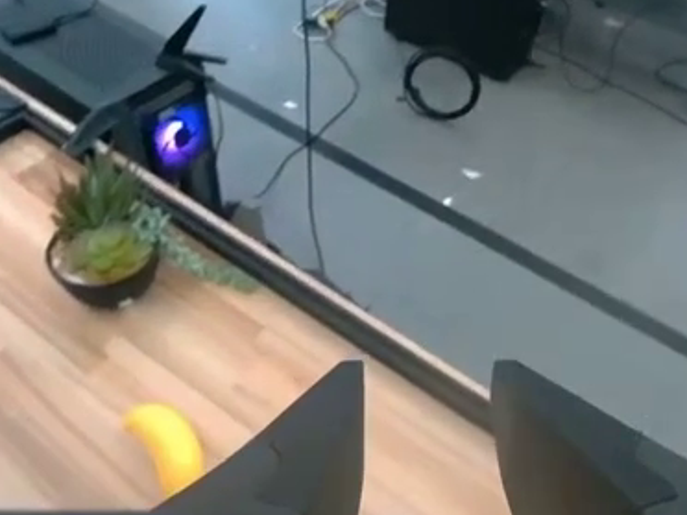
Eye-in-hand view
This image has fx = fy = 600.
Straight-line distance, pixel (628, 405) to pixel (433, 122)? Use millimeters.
1241mm
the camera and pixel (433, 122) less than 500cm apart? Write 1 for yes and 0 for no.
1
